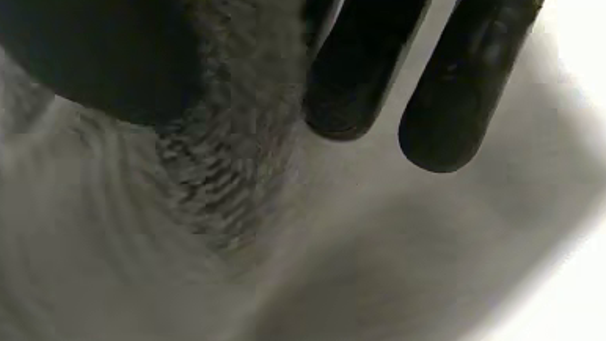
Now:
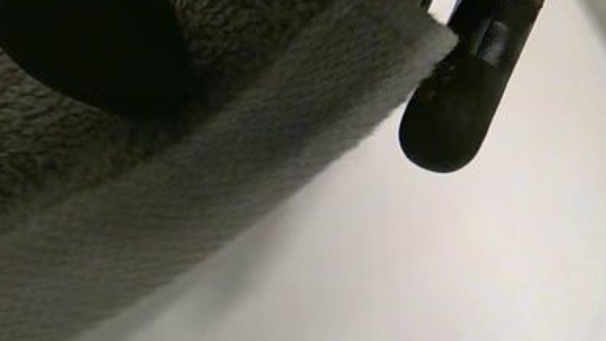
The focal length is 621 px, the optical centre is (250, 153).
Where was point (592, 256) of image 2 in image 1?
out of view
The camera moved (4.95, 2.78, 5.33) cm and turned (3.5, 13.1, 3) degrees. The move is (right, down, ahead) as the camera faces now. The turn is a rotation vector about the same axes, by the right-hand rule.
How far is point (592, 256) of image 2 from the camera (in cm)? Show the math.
Match in image 1: out of view, so can't triangulate
Depth by eye ~ 40.4 cm
